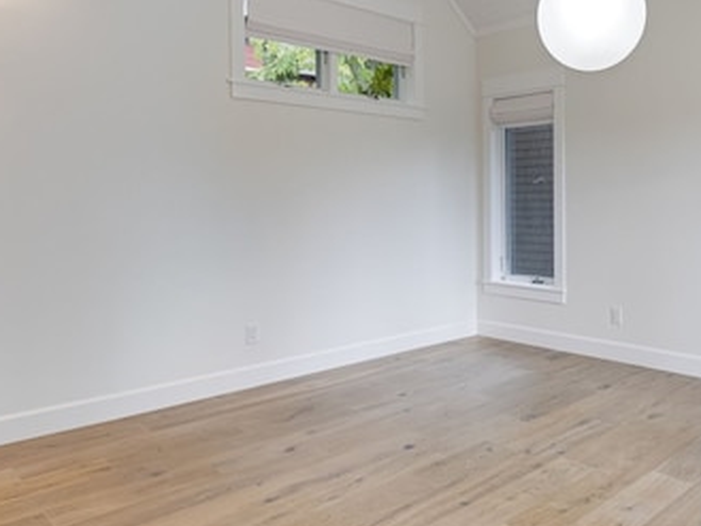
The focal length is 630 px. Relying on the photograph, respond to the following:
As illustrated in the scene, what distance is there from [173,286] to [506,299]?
2571mm

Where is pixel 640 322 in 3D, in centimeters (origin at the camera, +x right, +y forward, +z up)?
(201, 410, -43)

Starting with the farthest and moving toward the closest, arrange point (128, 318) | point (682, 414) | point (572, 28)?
point (128, 318) > point (682, 414) > point (572, 28)

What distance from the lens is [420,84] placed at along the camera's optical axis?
4.79 meters

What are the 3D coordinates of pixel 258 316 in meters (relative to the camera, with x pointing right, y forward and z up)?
(-0.53, 4.18, -0.32)

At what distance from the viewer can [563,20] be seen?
1.90 meters

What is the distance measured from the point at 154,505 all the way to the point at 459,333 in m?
3.01

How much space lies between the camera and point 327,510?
8.28ft

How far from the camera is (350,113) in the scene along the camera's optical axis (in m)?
4.44

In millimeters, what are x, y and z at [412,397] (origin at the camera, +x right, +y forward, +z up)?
(388, 3775, -787)

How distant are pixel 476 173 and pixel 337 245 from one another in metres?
1.50

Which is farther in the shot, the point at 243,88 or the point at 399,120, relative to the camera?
the point at 399,120

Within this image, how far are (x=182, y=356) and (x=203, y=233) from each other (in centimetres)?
72

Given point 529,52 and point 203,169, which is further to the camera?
point 529,52

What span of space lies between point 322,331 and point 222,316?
717mm

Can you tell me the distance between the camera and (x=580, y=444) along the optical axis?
115 inches

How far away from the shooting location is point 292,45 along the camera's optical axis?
4207mm

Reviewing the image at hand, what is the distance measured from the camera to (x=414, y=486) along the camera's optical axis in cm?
265

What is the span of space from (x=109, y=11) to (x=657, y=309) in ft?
12.3

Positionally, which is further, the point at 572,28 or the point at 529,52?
the point at 529,52

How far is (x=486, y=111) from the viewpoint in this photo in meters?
5.07

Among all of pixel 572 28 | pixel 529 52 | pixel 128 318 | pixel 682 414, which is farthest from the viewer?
pixel 529 52

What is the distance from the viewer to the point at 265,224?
13.6 feet
